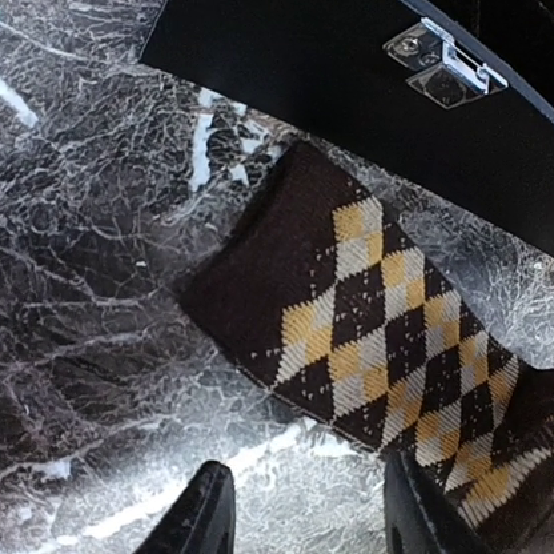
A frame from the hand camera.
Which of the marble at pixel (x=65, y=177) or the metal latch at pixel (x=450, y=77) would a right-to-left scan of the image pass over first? the metal latch
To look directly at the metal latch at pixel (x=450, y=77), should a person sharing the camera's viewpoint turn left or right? right
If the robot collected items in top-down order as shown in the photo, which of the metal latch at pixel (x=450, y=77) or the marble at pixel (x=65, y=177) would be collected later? the marble
